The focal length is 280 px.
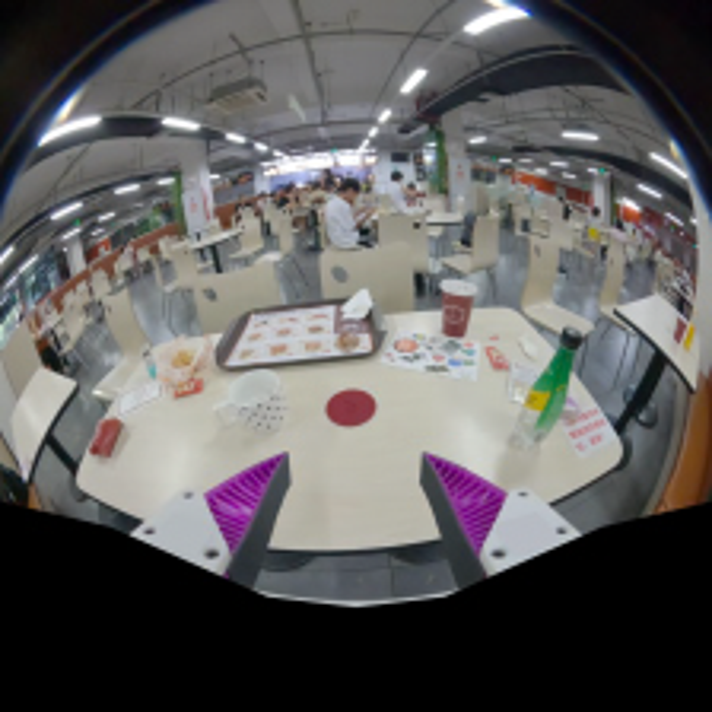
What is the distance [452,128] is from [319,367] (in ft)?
22.022

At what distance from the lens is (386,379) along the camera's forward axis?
562mm

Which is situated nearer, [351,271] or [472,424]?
[472,424]

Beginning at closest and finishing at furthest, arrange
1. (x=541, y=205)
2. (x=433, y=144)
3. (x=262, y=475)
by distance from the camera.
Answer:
(x=262, y=475) → (x=541, y=205) → (x=433, y=144)

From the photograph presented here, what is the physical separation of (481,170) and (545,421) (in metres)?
7.715

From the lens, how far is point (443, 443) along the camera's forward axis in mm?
421

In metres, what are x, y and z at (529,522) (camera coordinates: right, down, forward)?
(0.059, 0.058, 0.067)

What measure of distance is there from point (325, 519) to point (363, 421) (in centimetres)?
19.0

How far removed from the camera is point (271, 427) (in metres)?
0.457

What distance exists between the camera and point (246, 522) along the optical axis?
81 mm

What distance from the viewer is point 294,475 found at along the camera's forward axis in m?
0.394

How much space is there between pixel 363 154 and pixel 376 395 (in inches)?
301.81

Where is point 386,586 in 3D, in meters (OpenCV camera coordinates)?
(0.102, 0.836, 0.725)

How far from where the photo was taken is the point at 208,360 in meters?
0.643

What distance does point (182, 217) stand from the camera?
14.917 feet

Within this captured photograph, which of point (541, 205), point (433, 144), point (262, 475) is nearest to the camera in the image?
point (262, 475)

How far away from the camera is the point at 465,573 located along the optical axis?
0.063 metres

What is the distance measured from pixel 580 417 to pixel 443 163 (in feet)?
21.364

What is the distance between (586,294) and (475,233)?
2.345 metres

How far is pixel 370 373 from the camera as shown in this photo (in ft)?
1.905

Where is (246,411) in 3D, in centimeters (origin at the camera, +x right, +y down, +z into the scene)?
(-18.1, 9.3, 42.0)

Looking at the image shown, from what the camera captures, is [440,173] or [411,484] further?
[440,173]

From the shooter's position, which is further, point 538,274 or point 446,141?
point 446,141
